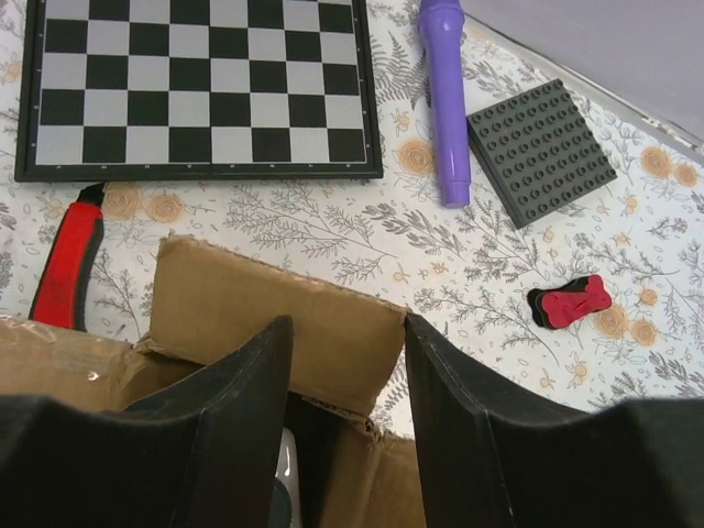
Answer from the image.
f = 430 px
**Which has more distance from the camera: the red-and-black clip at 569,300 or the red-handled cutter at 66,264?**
That would be the red-and-black clip.

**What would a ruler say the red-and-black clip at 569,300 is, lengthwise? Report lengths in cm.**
Estimated 8.0 centimetres.

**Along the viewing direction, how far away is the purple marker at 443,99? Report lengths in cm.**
About 43.1 centimetres from the camera.

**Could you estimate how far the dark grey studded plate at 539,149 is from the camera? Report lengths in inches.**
Depth: 17.6 inches.

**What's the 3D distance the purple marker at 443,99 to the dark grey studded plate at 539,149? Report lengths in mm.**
My estimate is 114 millimetres.

